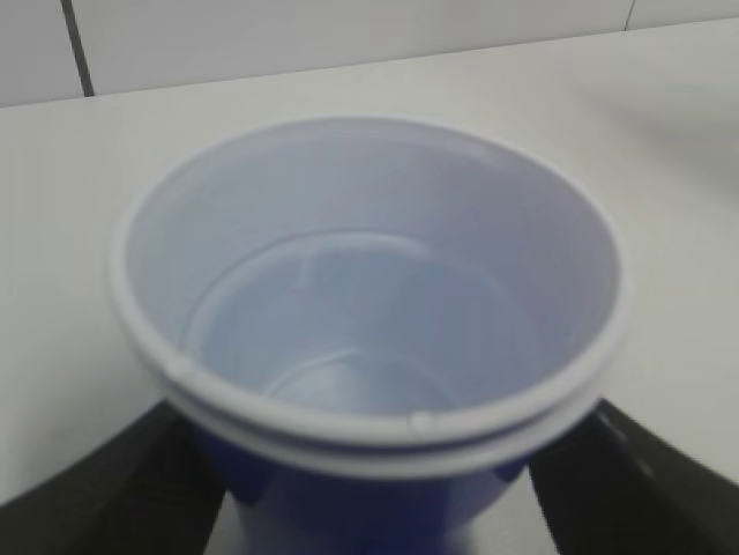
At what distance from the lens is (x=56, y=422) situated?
0.492 ft

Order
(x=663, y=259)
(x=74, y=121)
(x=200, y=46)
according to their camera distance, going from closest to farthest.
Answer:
(x=663, y=259) → (x=74, y=121) → (x=200, y=46)

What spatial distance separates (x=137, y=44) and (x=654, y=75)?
1.055 feet

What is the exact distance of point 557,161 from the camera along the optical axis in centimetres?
28.2

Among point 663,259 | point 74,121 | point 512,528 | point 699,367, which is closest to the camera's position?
point 512,528

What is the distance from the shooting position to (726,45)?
447mm

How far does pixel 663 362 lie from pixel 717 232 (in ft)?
0.302

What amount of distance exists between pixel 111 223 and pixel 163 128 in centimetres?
7.8

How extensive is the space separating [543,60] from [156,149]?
26.5cm

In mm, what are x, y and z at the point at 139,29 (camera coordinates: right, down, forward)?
(-117, -117, 292)

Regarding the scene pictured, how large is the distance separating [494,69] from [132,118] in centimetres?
22.3

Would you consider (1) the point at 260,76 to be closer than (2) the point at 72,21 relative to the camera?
No

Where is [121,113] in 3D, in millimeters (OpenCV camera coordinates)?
(-124, -73, 287)

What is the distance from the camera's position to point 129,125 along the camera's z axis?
10.95 inches

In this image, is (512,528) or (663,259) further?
(663,259)

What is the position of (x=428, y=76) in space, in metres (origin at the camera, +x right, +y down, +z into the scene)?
(0.037, -0.113, 0.354)

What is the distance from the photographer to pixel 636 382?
17.4 cm

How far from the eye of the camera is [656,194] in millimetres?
263

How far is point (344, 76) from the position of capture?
0.345m

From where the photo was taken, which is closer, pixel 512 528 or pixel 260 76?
pixel 512 528

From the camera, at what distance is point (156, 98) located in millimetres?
302

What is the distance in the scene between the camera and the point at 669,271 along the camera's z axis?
0.219 metres

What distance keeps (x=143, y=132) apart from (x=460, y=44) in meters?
0.226
